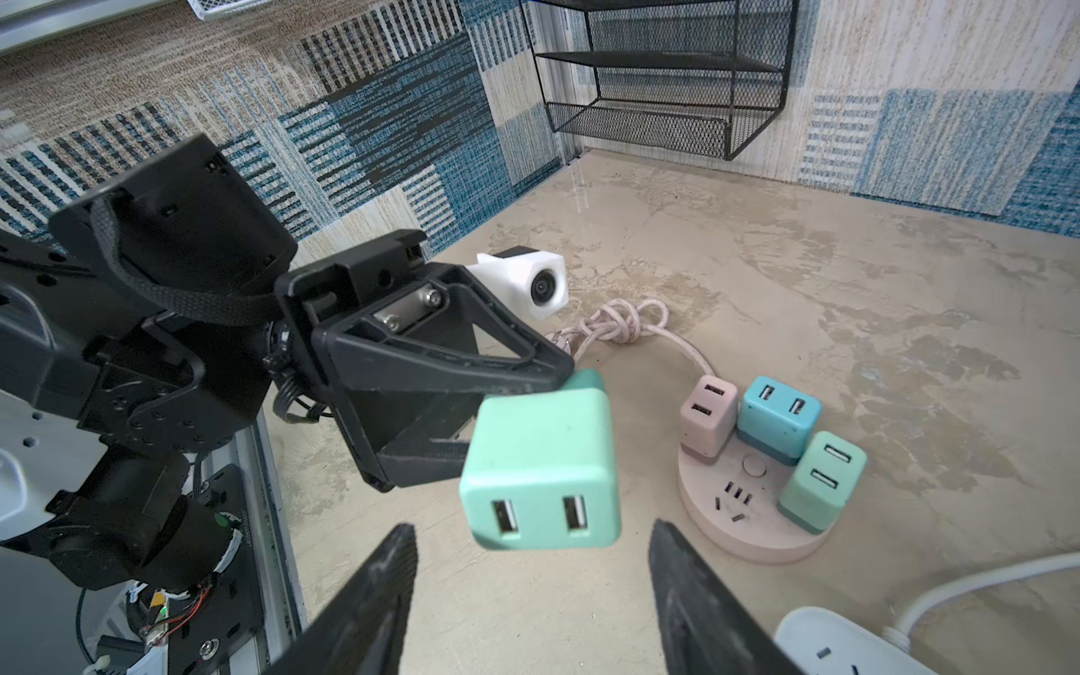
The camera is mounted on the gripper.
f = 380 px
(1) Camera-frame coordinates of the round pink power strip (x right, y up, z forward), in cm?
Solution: (14.1, -11.6, 24.3)
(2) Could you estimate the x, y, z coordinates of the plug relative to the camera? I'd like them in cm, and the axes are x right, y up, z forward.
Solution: (0.2, -3.1, 9.4)
